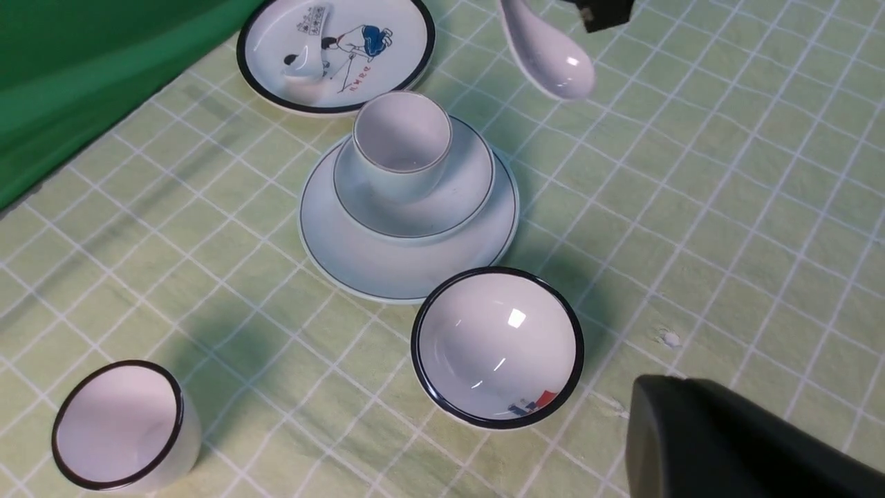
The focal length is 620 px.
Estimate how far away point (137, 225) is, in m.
0.521
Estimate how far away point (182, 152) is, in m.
0.557
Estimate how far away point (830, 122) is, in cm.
55.6
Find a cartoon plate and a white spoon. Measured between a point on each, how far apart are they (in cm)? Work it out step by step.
Cartoon plate: at (376, 37), depth ~ 61.8 cm
White spoon: at (554, 63), depth ~ 37.3 cm
Offset in the image plane ~ 16.7 cm
Depth offset = 61.8 - 37.3 = 24.5 cm
Straight-line distance = sqrt(offset in the image plane**2 + depth offset**2) = sqrt(16.7**2 + 24.5**2) = 29.7 cm
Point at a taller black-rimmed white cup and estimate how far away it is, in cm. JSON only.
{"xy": [127, 431], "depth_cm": 39.6}
